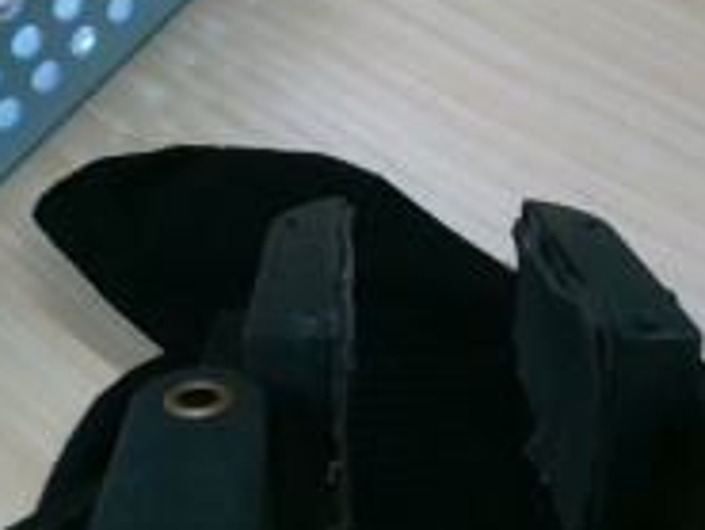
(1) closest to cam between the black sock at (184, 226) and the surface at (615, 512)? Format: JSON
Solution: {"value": "surface at (615, 512)"}
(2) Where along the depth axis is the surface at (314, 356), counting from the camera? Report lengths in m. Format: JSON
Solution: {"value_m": 0.076}
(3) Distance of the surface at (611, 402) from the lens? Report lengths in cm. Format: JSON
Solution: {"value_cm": 7.7}
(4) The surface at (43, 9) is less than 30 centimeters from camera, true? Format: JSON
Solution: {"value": true}
